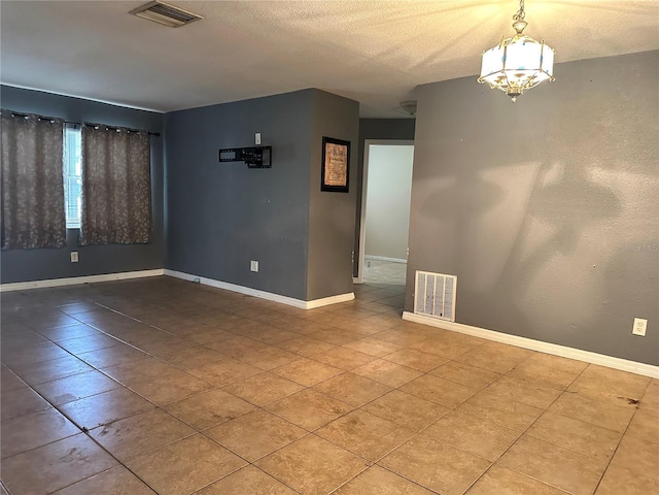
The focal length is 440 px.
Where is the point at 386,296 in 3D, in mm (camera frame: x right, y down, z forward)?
(700, 599, 5406)

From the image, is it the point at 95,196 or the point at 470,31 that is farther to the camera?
the point at 95,196

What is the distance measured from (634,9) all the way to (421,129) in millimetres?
1929

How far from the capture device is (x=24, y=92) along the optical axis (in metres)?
4.88

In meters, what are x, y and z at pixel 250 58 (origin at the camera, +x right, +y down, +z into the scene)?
(-0.62, -1.48, 3.47)

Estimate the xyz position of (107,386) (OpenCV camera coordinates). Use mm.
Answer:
(-1328, 829, 2643)

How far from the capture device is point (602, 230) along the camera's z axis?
3215 mm

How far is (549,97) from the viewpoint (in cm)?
341

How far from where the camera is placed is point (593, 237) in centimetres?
325

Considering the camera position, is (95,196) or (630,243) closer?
(630,243)

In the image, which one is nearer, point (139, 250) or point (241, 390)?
point (241, 390)

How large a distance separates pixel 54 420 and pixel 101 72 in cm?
317

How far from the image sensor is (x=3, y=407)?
2.33 meters

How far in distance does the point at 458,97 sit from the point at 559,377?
241cm

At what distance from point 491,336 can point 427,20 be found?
254cm

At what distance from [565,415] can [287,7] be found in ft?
9.12

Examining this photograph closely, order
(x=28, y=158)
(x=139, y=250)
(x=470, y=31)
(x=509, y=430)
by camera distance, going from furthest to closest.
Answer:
(x=139, y=250)
(x=28, y=158)
(x=470, y=31)
(x=509, y=430)

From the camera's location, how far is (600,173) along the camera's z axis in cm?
321

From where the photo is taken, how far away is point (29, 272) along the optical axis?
5098 mm

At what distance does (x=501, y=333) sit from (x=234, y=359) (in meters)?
2.22

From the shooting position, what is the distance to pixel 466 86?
12.5ft

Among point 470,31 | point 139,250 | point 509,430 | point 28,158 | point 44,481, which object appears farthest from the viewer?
point 139,250

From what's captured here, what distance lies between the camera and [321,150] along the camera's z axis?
4.62m
